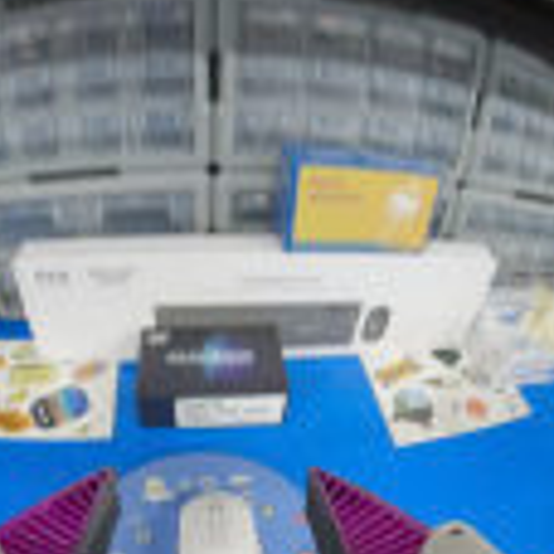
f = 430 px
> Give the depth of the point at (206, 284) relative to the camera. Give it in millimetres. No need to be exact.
410
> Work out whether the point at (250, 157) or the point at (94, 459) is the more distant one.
point at (250, 157)
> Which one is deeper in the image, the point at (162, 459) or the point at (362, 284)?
point at (362, 284)
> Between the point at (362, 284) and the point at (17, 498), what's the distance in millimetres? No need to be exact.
401
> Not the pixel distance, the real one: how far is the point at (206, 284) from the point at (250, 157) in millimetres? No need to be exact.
132
